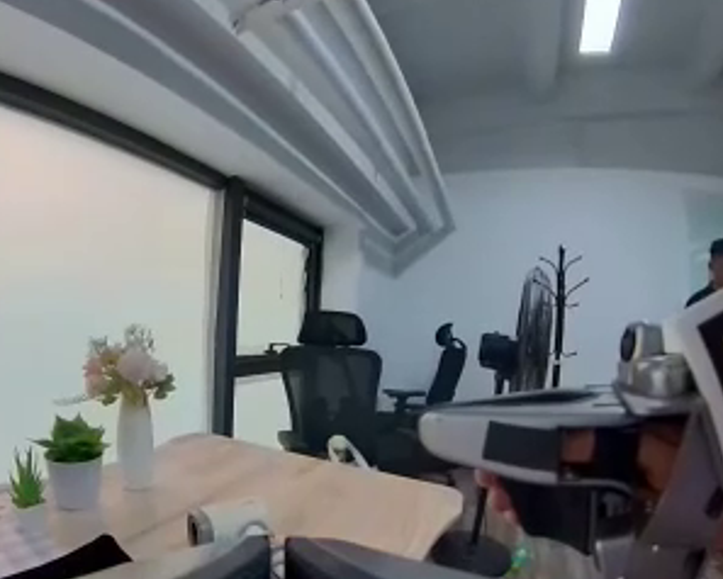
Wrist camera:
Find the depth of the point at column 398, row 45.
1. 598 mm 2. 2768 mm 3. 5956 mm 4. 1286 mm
2. 2768 mm

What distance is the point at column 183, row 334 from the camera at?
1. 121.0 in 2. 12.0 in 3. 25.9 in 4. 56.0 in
4. 56.0 in

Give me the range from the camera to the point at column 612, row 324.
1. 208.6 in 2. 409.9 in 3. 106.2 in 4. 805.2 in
3. 106.2 in

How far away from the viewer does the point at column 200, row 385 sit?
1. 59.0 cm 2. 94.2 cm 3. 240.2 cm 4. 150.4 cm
4. 150.4 cm

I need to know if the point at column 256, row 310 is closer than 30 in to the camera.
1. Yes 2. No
2. No

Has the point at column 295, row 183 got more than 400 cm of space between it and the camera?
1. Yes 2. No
2. No

